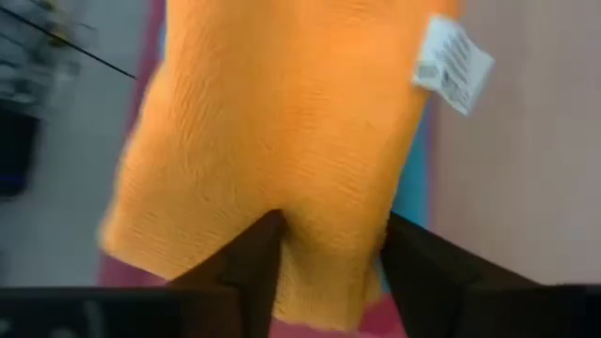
distance camera to the spot at (x=58, y=66): 75.1 inches
the folded orange towel seen at (x=281, y=131) depth from viewpoint: 3.9 inches
the spot at (x=454, y=15) depth value: 3.4 inches
farther from viewpoint the spot at (x=37, y=27) vs the spot at (x=374, y=108): the spot at (x=37, y=27)
the spot at (x=364, y=163) camera range: 3.5 inches
sensor-to-spot at (x=346, y=165) distance: 3.6 inches
depth at the spot at (x=92, y=224): 60.8 inches
